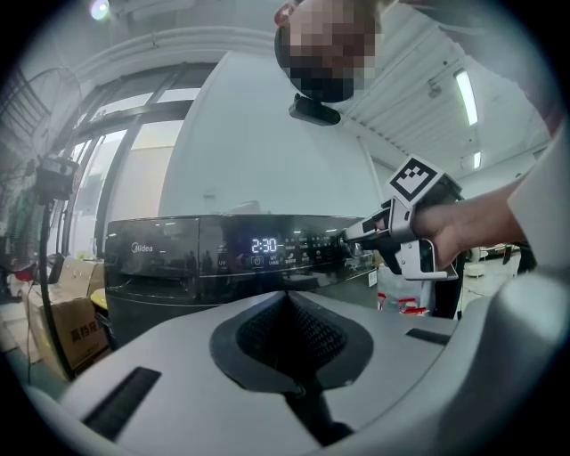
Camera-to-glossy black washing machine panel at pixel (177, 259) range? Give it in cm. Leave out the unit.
18.1
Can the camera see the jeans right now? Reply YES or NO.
NO
